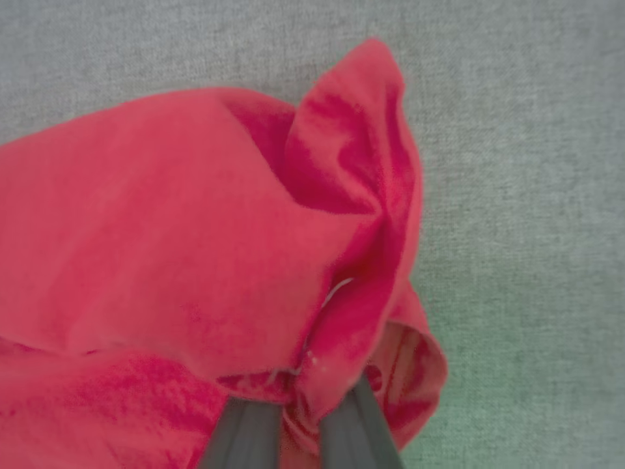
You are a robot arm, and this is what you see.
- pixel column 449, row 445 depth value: 11.8 cm
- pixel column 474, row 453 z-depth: 11.8 cm
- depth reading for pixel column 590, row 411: 11.5 cm
